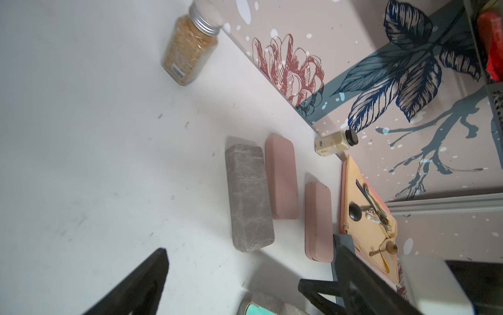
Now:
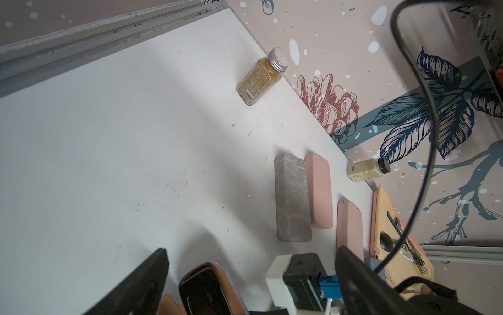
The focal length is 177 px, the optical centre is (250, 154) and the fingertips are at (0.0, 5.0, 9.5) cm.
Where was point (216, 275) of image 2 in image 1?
out of view
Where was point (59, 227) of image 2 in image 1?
out of view
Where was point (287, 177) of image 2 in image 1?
[240, 175]
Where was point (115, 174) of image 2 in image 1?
out of view
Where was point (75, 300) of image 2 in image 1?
out of view
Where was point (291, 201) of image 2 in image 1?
[246, 203]
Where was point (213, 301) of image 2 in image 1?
out of view
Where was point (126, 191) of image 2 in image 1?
out of view
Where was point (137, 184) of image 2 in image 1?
out of view
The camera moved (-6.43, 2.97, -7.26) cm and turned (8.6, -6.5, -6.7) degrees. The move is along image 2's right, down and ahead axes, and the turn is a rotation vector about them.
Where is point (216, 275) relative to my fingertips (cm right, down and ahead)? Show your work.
Same point in image 1: out of view, so can't triangulate
Estimated depth ≈ 17.2 cm
Right of the camera ≈ -3.3 cm
Down from the camera ≈ 11.1 cm
Offset = (right, down, depth) - fingertips = (-3.3, 11.1, 17.2) - (0.0, 5.0, 9.5) = (-3.3, 6.1, 7.7) cm
Between the fingers? no
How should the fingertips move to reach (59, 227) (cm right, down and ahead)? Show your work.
Same point in image 1: out of view, so can't triangulate
Estimated depth ≈ 18.0 cm
Right of the camera ≈ -19.5 cm
Down from the camera ≈ 7.1 cm
Offset = (right, down, depth) - fingertips = (-19.5, 7.1, 18.0) - (0.0, 5.0, 9.5) = (-19.5, 2.1, 8.5) cm
Between the fingers? no
